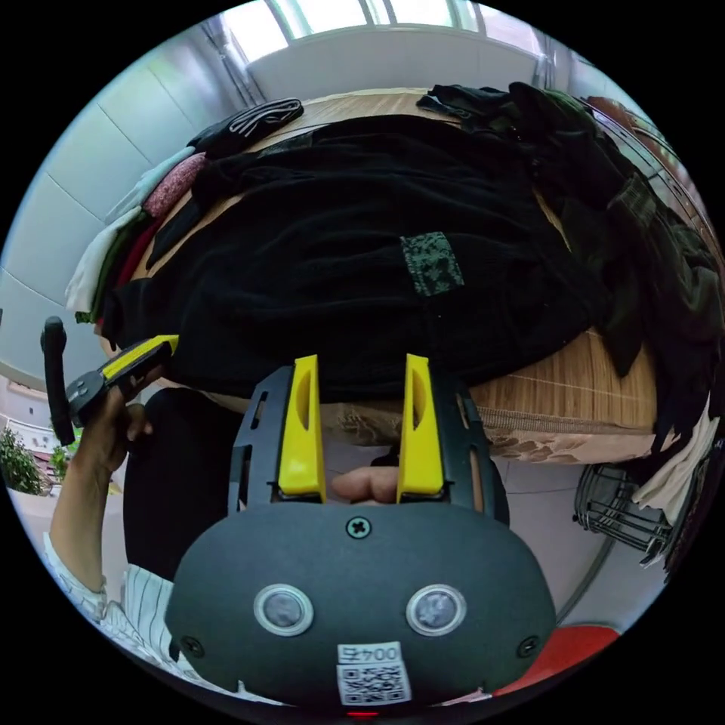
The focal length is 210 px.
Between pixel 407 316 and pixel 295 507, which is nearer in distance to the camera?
pixel 295 507

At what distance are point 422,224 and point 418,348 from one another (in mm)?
178

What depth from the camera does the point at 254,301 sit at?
0.818ft

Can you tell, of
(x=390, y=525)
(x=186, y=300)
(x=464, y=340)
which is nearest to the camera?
(x=390, y=525)

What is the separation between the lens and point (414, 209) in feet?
0.778

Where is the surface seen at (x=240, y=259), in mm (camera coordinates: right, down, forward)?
(-202, -177, 282)

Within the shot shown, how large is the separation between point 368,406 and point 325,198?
31.6 cm

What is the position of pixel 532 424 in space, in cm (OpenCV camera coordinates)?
(18.1, 6.1, 18.2)

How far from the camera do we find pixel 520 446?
0.210 m

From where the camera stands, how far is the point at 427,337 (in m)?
0.202

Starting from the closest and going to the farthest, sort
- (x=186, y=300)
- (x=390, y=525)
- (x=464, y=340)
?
(x=390, y=525), (x=464, y=340), (x=186, y=300)

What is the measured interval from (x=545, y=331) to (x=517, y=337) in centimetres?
5.3

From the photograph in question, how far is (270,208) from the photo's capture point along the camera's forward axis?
28.4cm

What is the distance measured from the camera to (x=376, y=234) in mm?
245

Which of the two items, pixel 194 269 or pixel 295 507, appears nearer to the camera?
pixel 295 507

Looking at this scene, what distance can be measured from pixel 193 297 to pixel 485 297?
0.437 metres

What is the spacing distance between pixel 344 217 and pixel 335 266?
0.092 meters

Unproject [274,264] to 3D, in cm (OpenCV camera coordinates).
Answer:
(-12.9, -14.8, 26.5)

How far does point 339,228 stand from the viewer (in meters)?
0.254

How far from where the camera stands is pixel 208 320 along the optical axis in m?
0.265

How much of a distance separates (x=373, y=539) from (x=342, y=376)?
0.175 metres

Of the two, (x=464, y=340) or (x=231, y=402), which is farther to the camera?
(x=231, y=402)

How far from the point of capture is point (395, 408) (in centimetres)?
21.2
